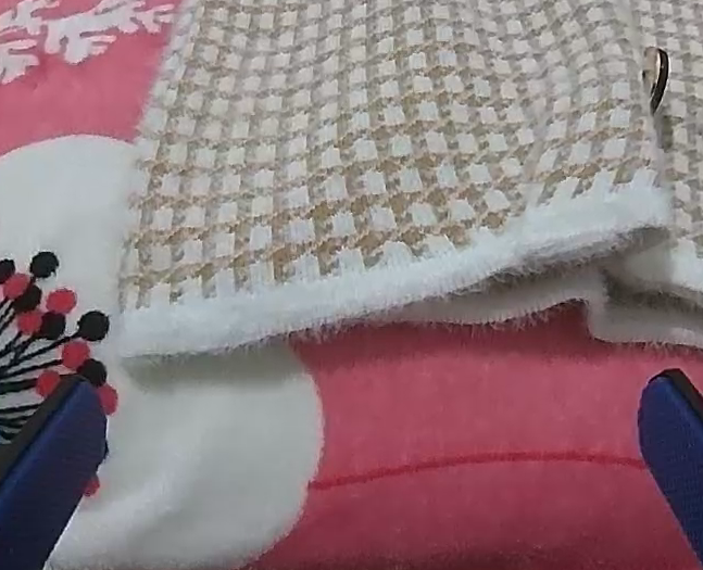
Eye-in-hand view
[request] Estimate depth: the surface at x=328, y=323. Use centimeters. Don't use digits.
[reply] Nineteen centimetres
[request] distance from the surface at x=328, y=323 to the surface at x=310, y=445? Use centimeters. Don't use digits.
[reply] Four centimetres
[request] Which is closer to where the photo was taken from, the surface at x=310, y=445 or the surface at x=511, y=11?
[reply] The surface at x=310, y=445
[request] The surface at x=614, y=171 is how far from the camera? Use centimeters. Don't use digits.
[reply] Eighteen centimetres
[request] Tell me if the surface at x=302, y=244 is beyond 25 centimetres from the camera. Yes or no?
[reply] No
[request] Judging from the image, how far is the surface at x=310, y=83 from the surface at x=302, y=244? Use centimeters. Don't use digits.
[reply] Seven centimetres
